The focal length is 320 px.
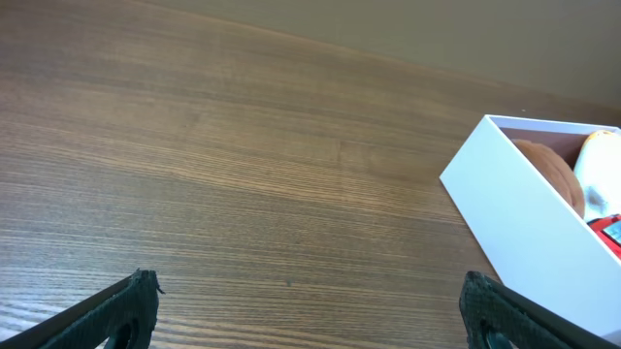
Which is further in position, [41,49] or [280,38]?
[280,38]

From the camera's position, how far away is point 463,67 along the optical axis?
605 millimetres

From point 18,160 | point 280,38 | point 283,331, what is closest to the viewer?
point 283,331

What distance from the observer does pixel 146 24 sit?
47.6 cm

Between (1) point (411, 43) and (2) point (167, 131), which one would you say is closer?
(2) point (167, 131)

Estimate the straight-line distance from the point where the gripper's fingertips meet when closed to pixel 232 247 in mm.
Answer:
166

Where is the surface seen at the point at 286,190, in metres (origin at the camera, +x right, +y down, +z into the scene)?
(-0.023, 0.015, 0.303)

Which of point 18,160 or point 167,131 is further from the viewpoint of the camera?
point 167,131

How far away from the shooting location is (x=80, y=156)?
0.278 metres

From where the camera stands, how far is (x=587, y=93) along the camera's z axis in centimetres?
63.7

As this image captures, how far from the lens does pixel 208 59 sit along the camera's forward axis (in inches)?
17.44

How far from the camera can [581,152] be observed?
331 mm

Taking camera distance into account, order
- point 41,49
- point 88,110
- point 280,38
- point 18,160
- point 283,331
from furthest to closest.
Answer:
point 280,38
point 41,49
point 88,110
point 18,160
point 283,331

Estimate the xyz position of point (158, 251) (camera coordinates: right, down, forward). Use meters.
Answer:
(-0.113, 0.057, 0.233)

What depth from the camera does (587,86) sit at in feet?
2.058

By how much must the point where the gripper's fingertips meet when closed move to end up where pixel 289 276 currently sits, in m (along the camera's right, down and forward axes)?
(-0.015, 0.044, 0.146)

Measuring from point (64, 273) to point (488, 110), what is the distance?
58.6 cm

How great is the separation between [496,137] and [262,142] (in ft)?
0.758

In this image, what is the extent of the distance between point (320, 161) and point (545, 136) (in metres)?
0.244

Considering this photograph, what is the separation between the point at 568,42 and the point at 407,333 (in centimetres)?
63.4

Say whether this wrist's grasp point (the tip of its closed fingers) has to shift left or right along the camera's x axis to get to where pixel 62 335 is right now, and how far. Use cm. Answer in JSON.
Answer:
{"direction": "left", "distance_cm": 4.7}

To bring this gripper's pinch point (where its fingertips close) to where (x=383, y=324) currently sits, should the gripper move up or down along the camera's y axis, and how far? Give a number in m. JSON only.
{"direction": "down", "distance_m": 0.076}

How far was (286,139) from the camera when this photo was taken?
0.357 metres

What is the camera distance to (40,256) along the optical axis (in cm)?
21.3

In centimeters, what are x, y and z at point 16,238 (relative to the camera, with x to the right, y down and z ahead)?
(-20.6, 4.5, 21.8)

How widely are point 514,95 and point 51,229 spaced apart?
70.6 cm

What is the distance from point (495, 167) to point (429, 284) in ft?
0.406
